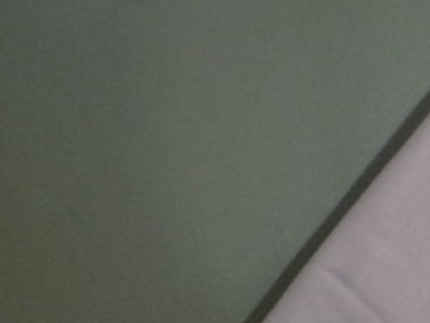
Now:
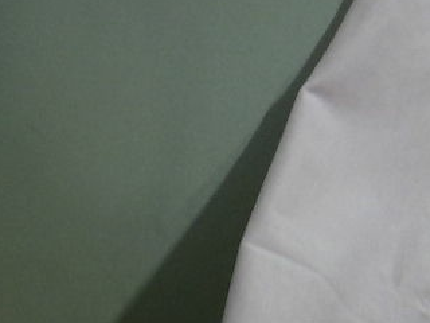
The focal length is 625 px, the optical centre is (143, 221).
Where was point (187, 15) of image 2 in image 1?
[294, 71]
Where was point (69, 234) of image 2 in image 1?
out of view
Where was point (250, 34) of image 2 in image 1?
[377, 103]
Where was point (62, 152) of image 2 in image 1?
[108, 239]
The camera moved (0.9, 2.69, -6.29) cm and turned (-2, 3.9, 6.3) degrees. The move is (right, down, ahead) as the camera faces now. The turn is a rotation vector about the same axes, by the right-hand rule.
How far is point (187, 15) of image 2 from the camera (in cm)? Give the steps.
Match in image 1: (294, 71)
Lens distortion: small
With the camera's turn undone = (294, 71) rotated by (2, -3.9, -6.3) degrees = (233, 37)
Disparity in x = 233 - 187 = 46 px
Pixels from centre = 233 - 143 = 90 px
Depth = (focal length × move right - pixels from centre × move ahead) / disparity = (625 × 0.9 - 90 × (-6.29)) / 46 = (562.5 - (-566.1)) / 46 = 1128.6 / 46 = 24.5 cm
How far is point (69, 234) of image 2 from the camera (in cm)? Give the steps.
Match in image 1: out of view, so can't triangulate
Estimated depth ≈ 23.5 cm
